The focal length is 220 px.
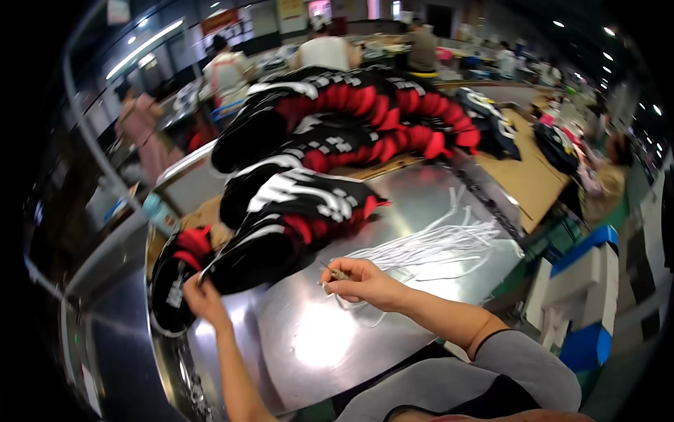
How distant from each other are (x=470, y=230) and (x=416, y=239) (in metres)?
0.179

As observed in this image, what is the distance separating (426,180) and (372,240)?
33.4 centimetres

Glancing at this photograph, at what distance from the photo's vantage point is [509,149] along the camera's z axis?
68.8 cm

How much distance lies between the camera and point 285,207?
0.451 m

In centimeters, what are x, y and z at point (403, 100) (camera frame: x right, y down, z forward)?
(16.5, -38.0, 59.7)

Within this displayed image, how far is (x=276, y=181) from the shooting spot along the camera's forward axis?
0.475 meters

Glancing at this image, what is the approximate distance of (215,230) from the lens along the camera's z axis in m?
0.567

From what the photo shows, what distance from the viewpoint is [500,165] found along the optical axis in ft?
2.339

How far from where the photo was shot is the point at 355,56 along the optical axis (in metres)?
1.517

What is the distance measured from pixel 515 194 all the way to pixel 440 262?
454 millimetres

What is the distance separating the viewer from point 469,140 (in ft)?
2.144

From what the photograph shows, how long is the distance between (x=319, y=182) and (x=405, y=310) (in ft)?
1.101

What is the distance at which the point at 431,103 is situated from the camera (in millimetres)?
626

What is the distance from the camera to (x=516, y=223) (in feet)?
1.715

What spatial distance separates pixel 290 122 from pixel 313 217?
0.293 meters

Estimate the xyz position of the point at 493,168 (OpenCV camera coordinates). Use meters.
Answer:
(0.566, -0.205, 0.710)

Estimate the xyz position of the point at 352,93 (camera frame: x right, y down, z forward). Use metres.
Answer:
(0.001, -0.356, 0.534)

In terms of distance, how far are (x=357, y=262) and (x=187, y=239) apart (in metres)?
0.466
